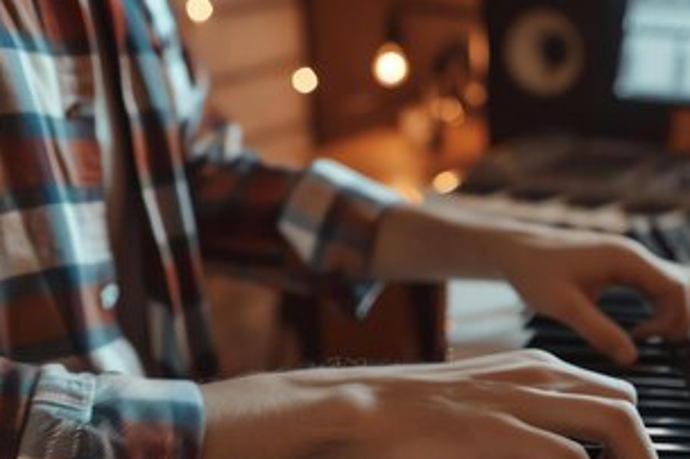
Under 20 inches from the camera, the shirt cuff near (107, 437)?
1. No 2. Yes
1
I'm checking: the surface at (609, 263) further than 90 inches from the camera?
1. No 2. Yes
1
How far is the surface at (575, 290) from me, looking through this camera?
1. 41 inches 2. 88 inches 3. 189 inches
1
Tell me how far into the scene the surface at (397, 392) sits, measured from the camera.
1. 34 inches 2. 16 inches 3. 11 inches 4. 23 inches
1
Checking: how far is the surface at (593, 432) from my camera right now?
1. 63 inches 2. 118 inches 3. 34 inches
3
